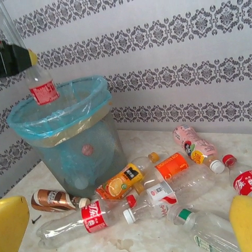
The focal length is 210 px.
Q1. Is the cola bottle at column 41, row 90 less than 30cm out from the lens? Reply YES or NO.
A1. NO

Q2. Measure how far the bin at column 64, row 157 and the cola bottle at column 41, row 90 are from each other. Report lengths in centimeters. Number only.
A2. 16.8

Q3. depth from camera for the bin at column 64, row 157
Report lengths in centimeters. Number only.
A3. 48.8

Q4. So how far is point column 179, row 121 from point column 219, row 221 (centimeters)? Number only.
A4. 39.9

